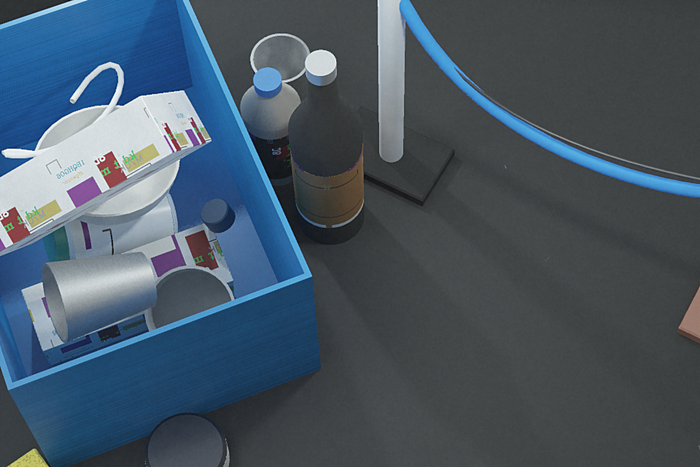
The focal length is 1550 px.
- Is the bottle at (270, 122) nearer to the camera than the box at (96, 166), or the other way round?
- the box
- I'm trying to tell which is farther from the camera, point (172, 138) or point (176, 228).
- point (176, 228)
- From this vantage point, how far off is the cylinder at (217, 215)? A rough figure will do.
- around 1.6 m
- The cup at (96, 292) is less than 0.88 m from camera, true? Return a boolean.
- false
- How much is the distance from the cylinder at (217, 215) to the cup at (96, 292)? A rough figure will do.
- around 0.2 m
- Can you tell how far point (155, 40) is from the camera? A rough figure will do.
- around 1.7 m
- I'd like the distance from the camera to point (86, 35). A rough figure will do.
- around 1.7 m
